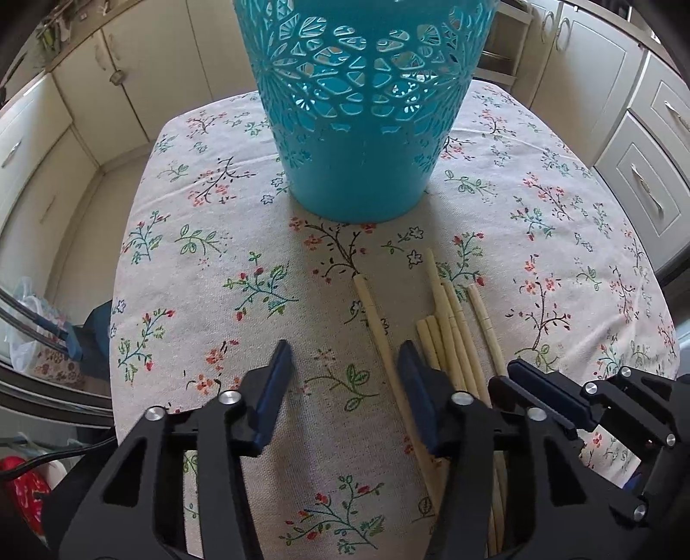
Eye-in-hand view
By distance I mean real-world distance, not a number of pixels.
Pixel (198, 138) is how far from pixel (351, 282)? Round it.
roughly 22 centimetres
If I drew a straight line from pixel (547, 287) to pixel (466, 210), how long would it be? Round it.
roughly 8 centimetres
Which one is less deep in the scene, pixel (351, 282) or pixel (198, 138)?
pixel (351, 282)
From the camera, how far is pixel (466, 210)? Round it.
roughly 17 centimetres
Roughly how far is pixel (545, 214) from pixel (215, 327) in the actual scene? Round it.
roughly 26 centimetres
